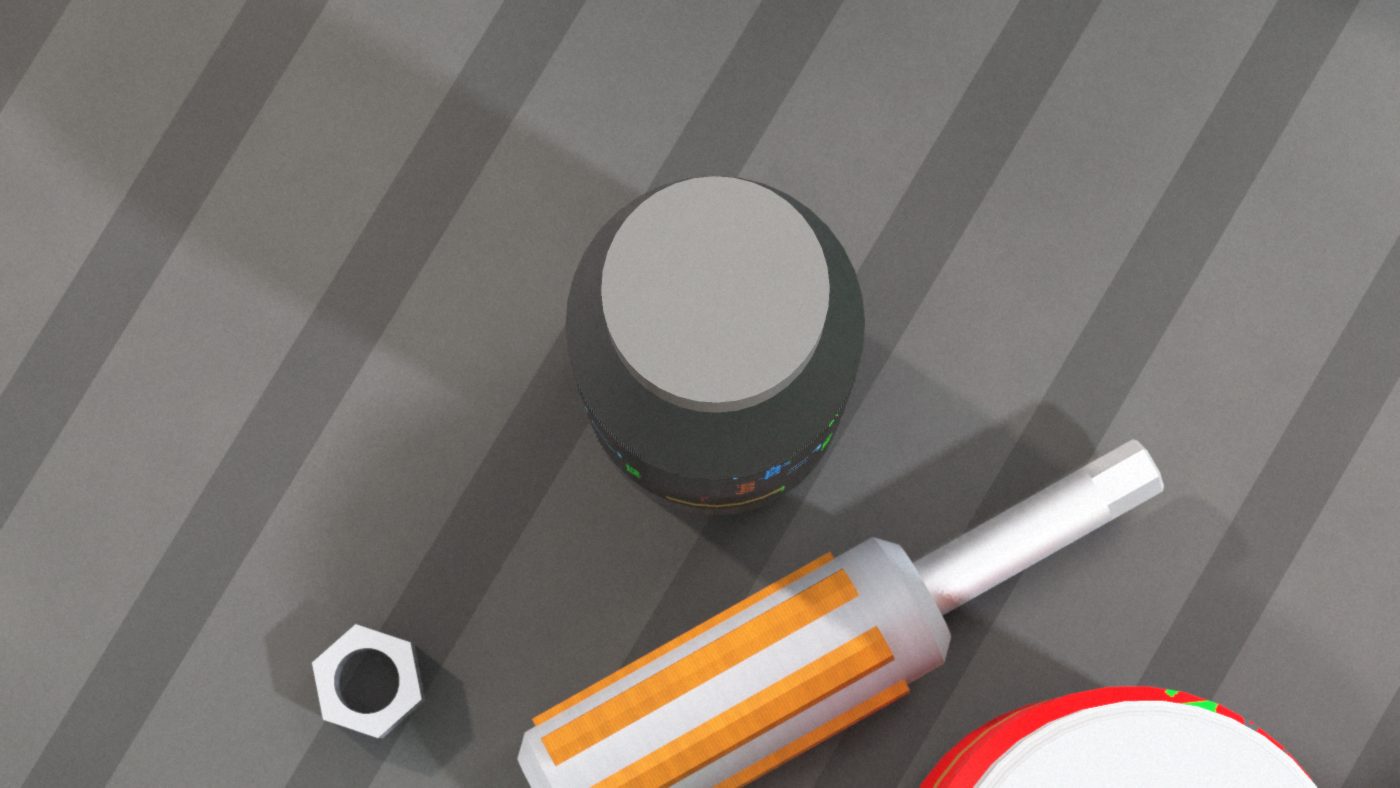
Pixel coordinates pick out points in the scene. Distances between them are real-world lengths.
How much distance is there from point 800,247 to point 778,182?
0.12 metres

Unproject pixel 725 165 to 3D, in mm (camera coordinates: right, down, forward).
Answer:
(4, -38, 593)

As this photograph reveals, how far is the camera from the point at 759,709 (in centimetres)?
55.8

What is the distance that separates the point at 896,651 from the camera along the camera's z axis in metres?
0.56

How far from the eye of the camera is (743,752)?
56.2 centimetres

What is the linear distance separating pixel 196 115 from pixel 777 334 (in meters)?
0.16

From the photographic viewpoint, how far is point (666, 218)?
473 mm

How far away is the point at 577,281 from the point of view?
0.51m

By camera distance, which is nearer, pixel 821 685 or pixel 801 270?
pixel 801 270

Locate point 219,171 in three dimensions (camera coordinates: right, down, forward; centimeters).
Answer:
(-7.9, -3.7, 59.3)

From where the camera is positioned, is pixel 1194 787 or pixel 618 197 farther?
pixel 618 197

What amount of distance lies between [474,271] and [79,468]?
72 mm

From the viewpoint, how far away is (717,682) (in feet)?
1.84

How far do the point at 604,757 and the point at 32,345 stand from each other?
4.68 inches

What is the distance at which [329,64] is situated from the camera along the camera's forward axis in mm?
595

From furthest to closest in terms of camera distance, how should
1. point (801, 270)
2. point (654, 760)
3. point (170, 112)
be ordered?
point (170, 112) > point (654, 760) > point (801, 270)

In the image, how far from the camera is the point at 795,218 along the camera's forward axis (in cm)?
47.3
